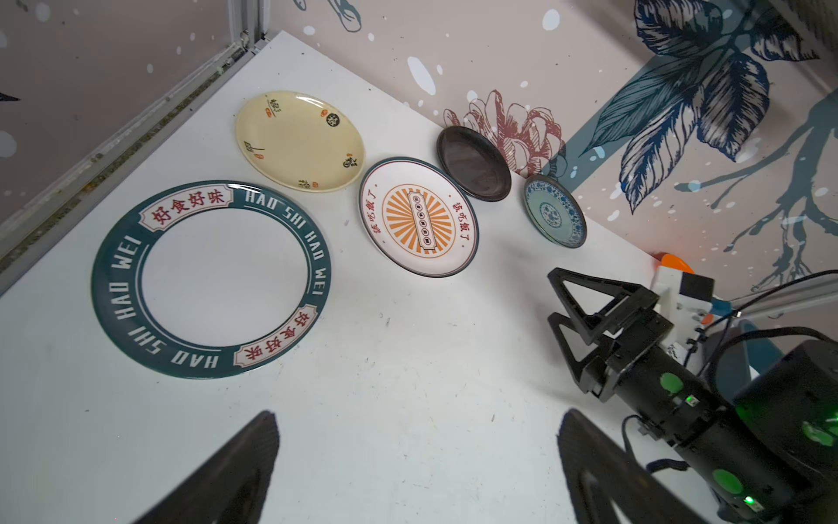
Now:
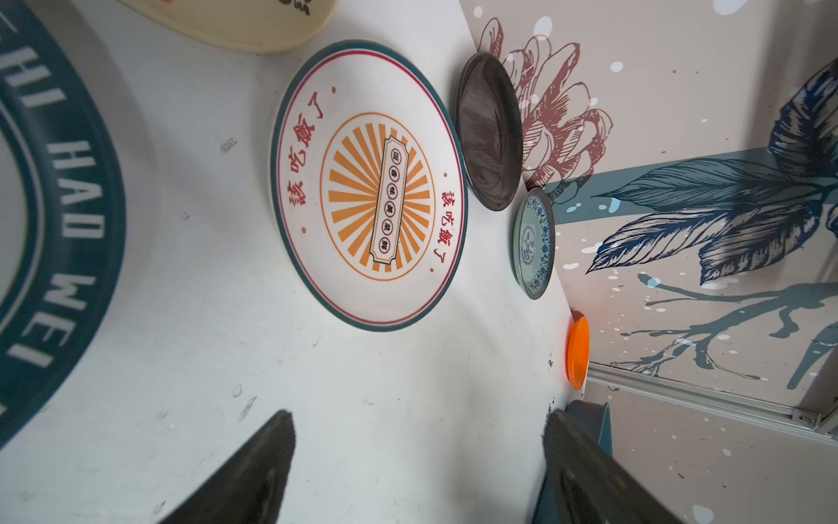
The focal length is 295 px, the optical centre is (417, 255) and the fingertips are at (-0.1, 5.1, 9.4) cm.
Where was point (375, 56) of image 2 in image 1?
[387, 163]
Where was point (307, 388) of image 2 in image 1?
[414, 314]
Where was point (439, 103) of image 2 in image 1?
[428, 165]
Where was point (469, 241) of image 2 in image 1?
[483, 224]
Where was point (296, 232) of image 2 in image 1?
[382, 244]
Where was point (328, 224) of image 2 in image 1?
[394, 238]
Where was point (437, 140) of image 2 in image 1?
[436, 182]
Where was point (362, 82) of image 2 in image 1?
[386, 176]
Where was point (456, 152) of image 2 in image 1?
[451, 182]
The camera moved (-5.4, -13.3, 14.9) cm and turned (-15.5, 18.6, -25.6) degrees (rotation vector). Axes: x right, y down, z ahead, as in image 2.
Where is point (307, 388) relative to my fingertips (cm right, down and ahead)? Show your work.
Same point in image 1: (414, 314)
Lens distortion: small
With the camera's turn undone = (414, 314) rotated by (15.5, -18.6, 25.6) degrees = (309, 207)
Disparity in y = 207 - 388 = -181 px
Pixels from centre = 207 - 255 = -48 px
Depth = (focal length * move down - pixels from centre * move ahead) / disparity = (295 * (-13.3) - (-48) * 14.9) / (-181) = (-3923.5 - (-715.2)) / (-181) = -3208.3 / (-181) = 17.7 cm
Right of the camera ~ -6.6 cm
Down from the camera ~ 7.5 cm
From the fingertips = (right, down, depth) - fingertips = (-6.6, 7.5, 17.7) - (-0.1, 5.1, 9.4) = (-6.5, 2.4, 8.3) cm
Between the fingers? no
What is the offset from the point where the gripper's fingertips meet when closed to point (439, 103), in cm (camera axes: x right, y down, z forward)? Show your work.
Same point in image 1: (428, 165)
Lens distortion: small, but non-square pixels can throw off triangulation
Depth by eye ~ 24.1 cm
Right of the camera ~ 1.8 cm
Down from the camera ~ -11.7 cm
From the fingertips = (right, down, depth) - fingertips = (1.8, -11.7, 24.1) - (-0.1, 5.1, 9.4) = (1.9, -16.8, 14.7) cm
Between the fingers? no
